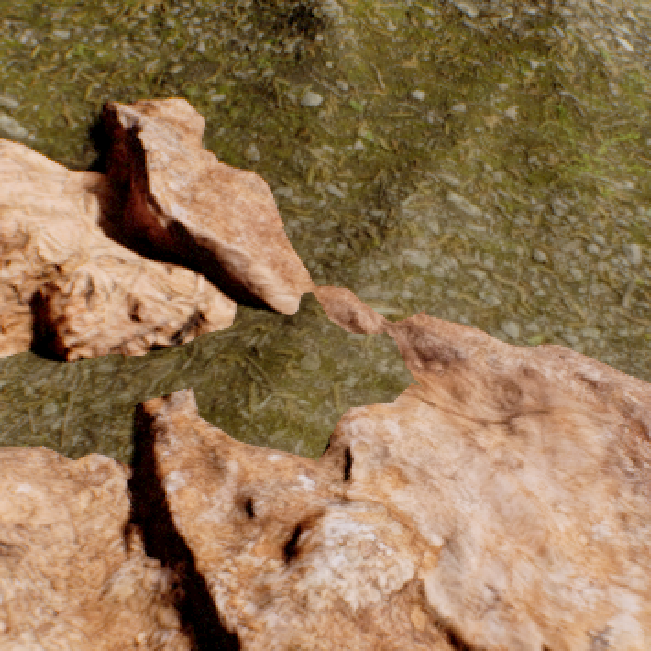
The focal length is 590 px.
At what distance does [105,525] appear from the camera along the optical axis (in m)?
20.0

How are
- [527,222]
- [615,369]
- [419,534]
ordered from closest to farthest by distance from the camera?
[419,534] < [615,369] < [527,222]

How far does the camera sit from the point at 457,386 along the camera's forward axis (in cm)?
2378

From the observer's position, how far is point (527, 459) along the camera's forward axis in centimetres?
2088

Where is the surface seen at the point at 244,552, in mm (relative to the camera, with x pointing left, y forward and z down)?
(2311, 17463, 6811)

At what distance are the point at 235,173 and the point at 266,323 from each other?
10.4 metres

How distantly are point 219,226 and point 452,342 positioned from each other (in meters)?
11.9

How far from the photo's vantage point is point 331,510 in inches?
722

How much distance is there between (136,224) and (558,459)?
872 inches

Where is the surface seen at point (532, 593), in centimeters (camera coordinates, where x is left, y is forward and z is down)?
(-630, 1656, 816)

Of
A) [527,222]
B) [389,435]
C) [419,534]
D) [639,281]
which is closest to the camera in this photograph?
[419,534]

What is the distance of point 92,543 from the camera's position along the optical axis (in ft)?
63.1

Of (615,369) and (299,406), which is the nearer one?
(299,406)

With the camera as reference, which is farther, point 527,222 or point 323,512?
point 527,222

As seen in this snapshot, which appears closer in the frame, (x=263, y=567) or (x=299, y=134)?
(x=263, y=567)

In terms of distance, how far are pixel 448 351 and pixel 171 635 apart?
47.8ft

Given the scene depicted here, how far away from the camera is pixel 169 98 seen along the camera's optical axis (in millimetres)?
37488

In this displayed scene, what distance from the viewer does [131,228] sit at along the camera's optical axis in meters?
30.1

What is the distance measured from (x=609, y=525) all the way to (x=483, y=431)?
5717 mm

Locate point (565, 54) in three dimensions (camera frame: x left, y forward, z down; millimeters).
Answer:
(-16390, 39223, -18225)

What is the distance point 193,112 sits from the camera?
119ft

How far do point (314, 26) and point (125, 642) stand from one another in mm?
36567

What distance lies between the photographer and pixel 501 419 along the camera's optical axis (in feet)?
74.2
